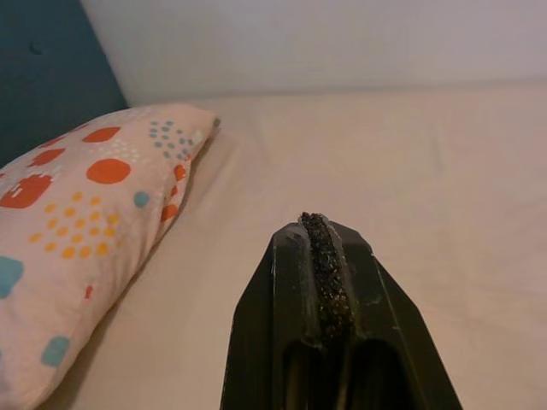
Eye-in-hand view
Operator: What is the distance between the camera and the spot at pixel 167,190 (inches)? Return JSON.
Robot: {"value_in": 23.5}
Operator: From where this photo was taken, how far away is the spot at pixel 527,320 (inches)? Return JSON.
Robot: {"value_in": 15.9}
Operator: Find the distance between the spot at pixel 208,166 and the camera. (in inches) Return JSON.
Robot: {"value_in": 30.1}
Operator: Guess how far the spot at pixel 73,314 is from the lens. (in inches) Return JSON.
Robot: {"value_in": 16.1}
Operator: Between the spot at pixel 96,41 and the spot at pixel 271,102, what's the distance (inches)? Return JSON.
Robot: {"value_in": 21.5}
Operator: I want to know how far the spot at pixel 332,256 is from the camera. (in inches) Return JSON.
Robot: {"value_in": 3.1}
